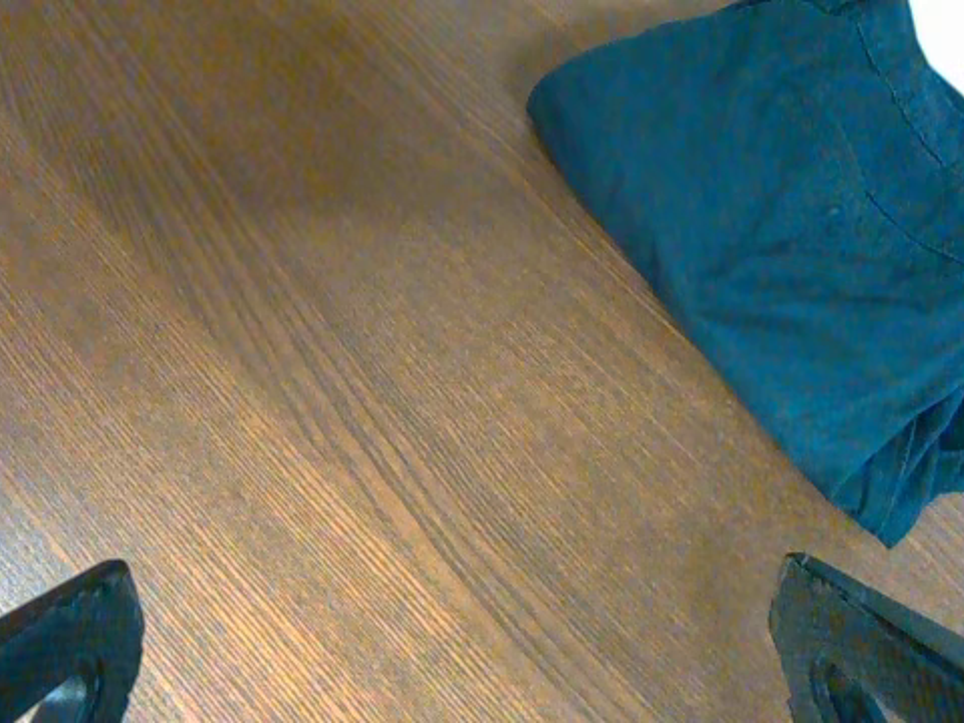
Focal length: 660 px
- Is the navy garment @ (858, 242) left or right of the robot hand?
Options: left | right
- right
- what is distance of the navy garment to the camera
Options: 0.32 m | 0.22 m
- 0.32 m
